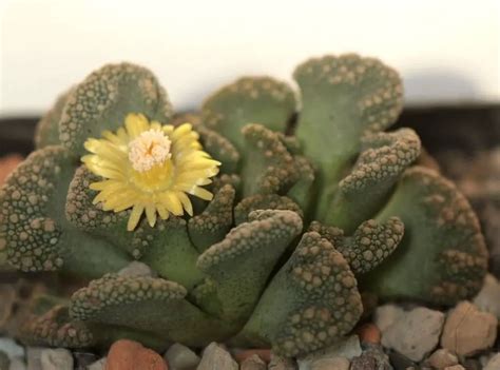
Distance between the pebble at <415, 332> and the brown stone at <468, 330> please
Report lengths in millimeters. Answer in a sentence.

The direct distance between the pebble at <415, 332> and the brown stone at <468, 330> works out to 8 millimetres.

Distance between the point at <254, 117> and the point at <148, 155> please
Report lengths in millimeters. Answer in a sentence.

The direct distance between the point at <254, 117> and the point at <148, 155> works out to 25 millimetres.

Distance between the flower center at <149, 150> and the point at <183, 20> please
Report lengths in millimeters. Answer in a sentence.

The direct distance between the flower center at <149, 150> and the point at <183, 20> works out to 41 millimetres.

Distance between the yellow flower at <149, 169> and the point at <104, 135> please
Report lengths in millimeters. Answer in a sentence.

The direct distance between the yellow flower at <149, 169> and the point at <104, 135> works out to 11 millimetres.

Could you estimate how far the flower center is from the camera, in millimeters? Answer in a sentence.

The distance from the camera to the flower center is 158 millimetres.

